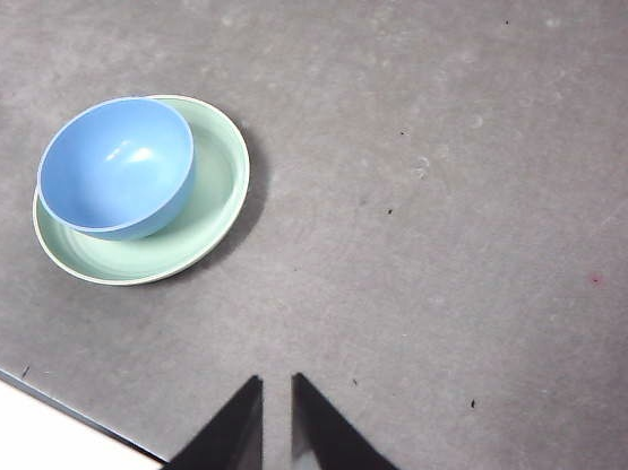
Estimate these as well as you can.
(1) Is a finger opening of 30 cm wide enough for the blue bowl at pixel 115,174?
a) No
b) Yes
Solution: b
(2) Up or down in the image: which way must the blue bowl at pixel 115,174 move to reach the green plate at pixel 151,259?
a) down
b) up
Solution: a
